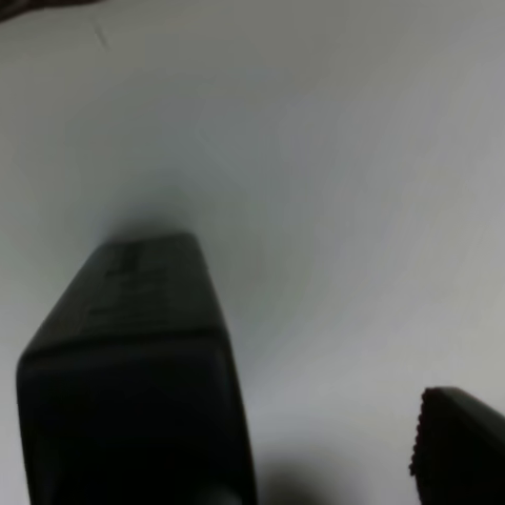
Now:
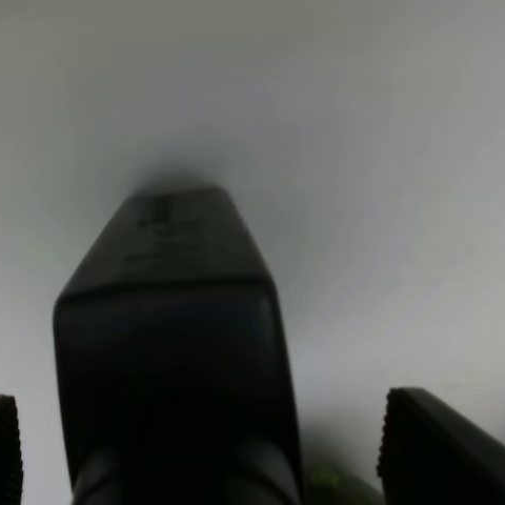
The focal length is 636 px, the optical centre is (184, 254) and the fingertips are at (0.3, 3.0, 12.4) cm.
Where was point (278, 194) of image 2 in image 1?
[248, 238]
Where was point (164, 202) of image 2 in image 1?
[134, 250]
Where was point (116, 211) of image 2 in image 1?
[86, 260]
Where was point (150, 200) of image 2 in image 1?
[121, 248]
